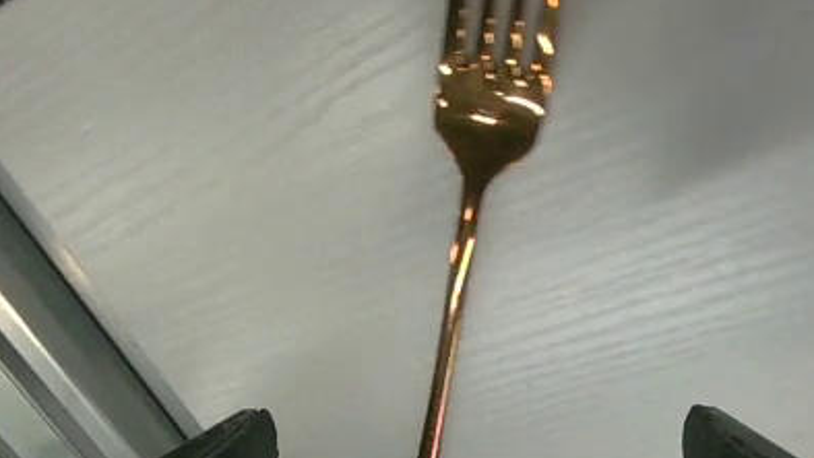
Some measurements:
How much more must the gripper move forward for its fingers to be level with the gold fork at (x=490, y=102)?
Roughly 6.3 centimeters.
